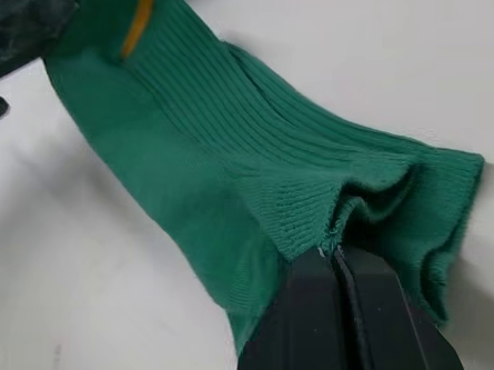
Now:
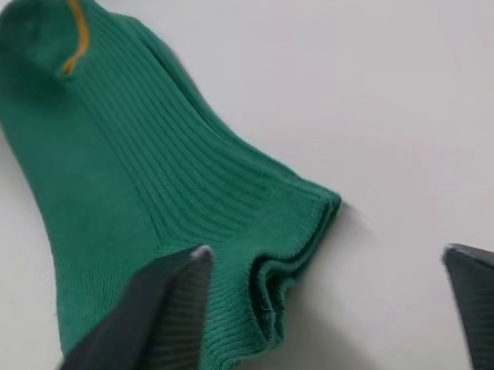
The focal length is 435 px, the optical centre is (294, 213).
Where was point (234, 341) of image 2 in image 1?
hidden
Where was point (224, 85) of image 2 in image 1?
[323, 79]
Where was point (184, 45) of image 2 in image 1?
[274, 50]
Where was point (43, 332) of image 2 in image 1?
[204, 346]
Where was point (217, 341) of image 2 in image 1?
hidden
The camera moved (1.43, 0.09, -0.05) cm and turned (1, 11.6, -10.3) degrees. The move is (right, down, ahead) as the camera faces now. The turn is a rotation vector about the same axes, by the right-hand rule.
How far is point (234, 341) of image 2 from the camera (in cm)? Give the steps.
Same point in image 1: hidden, so can't triangulate
Depth ≈ 12.4 cm
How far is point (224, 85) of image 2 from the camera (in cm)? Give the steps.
Same point in image 1: (323, 79)
Lens distortion: small
With the camera's turn undone = (323, 79) rotated by (-1, -11.6, 10.3) degrees = (258, 86)
Shift in x = 258 - 224 = 34 px
Pixels from centre = 258 - 294 = -36 px
Depth = (focal length * move right - pixels from centre * move ahead) / shift = (435 * 1.43 - (-36) * (-0.05)) / 34 = (622.05 - 1.8) / 34 = 620.25 / 34 = 18.2 cm
